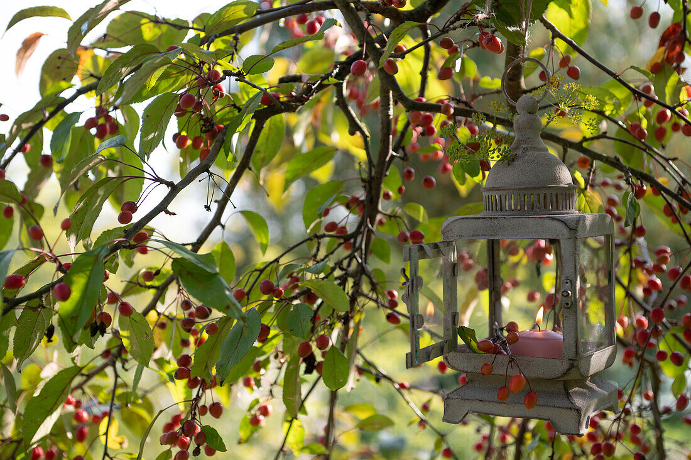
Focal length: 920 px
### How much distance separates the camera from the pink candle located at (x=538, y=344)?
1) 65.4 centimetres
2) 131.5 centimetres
1) 65.4 centimetres

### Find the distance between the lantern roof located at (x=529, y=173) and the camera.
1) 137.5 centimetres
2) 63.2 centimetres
2) 63.2 centimetres

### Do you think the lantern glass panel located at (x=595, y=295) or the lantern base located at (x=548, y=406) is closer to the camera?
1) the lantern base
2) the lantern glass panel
1) the lantern base

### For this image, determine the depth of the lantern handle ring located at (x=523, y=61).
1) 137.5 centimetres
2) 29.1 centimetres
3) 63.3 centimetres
3) 63.3 centimetres

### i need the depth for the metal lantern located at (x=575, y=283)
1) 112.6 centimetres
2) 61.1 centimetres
2) 61.1 centimetres

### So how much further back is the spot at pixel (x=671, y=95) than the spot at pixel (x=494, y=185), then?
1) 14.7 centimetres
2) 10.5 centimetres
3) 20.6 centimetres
1) 14.7 centimetres

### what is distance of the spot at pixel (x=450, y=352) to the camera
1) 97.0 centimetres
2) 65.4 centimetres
2) 65.4 centimetres

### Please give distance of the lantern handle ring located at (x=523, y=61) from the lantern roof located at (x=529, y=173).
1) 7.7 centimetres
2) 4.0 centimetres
1) 7.7 centimetres

